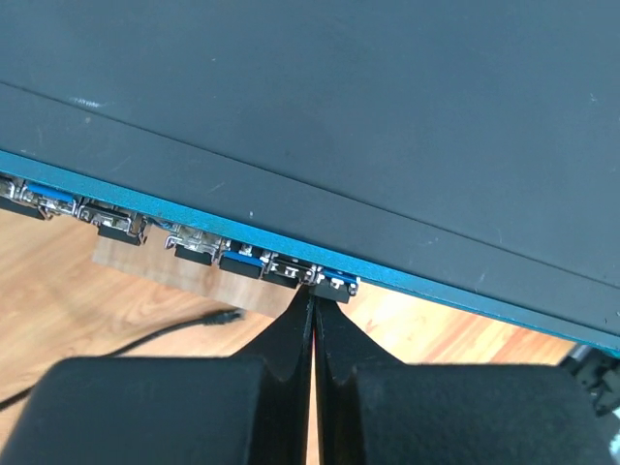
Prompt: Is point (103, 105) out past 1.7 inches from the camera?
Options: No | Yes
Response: Yes

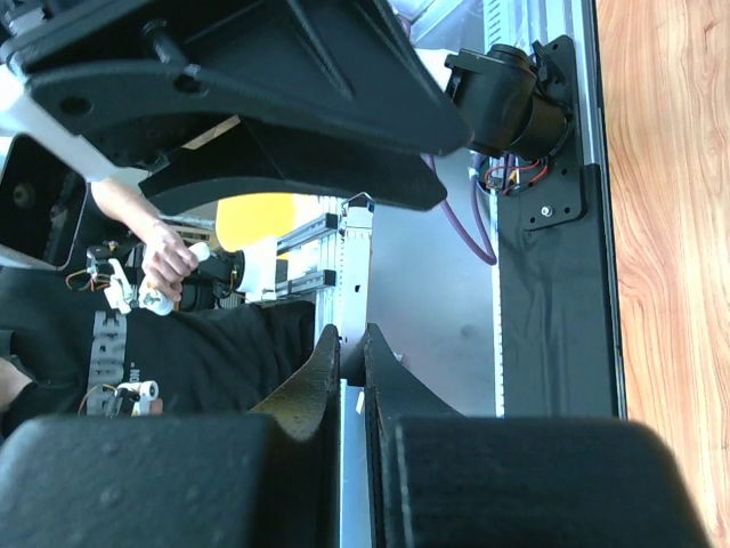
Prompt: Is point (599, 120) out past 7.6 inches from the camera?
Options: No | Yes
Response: Yes

